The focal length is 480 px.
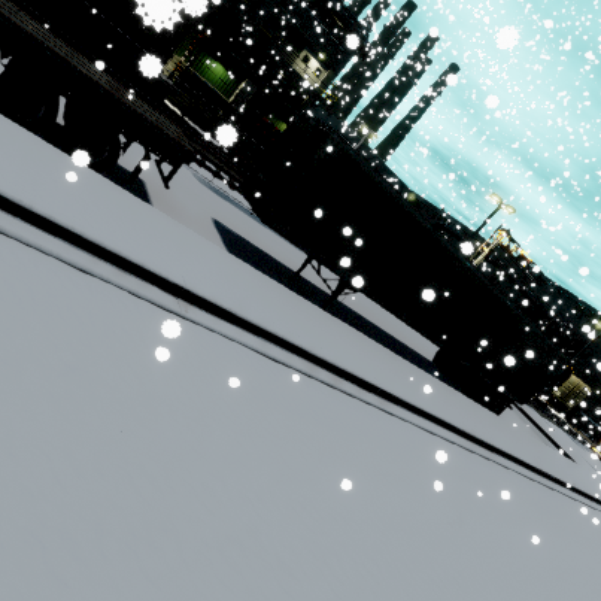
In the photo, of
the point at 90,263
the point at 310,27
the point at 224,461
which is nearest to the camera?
the point at 224,461

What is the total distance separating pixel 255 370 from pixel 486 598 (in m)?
4.26

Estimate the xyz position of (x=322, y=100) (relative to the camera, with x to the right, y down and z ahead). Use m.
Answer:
(1.92, -17.11, 39.41)

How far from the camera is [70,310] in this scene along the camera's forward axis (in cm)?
506

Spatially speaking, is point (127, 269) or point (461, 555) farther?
point (461, 555)

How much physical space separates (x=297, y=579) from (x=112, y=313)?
3.37 metres

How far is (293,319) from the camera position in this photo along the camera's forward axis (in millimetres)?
9583

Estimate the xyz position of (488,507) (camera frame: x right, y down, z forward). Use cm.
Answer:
(370, 403, 966)

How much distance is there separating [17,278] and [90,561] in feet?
9.77

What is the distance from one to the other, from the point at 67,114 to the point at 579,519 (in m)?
18.0

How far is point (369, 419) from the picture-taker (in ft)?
29.2

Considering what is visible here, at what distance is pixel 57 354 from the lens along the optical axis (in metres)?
4.42

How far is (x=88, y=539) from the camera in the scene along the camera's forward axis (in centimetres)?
327

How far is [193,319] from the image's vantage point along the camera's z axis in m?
6.89

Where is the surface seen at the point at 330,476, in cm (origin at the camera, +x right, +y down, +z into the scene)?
(38, 218, 617)

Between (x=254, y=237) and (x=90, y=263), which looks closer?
(x=90, y=263)

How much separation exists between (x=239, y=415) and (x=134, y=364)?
1404 millimetres

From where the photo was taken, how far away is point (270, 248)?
54.4 ft

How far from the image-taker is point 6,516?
118 inches

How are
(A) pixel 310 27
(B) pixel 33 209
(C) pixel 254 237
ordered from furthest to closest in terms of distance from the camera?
(A) pixel 310 27, (C) pixel 254 237, (B) pixel 33 209

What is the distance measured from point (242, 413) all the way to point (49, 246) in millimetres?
3013

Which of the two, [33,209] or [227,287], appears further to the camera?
[227,287]

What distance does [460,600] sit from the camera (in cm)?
603
